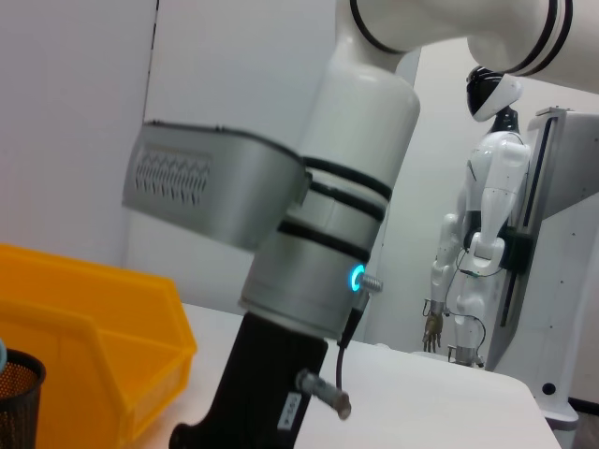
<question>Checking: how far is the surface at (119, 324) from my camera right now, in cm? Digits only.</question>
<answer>54</answer>
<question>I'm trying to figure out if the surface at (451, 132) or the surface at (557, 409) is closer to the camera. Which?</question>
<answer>surface at (557, 409)</answer>
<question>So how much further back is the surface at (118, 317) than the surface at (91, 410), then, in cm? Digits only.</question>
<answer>13</answer>
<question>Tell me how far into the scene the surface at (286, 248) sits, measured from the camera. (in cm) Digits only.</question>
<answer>32</answer>
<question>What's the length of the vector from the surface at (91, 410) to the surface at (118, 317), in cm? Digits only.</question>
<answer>14</answer>
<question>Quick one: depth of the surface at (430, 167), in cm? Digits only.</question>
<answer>276</answer>
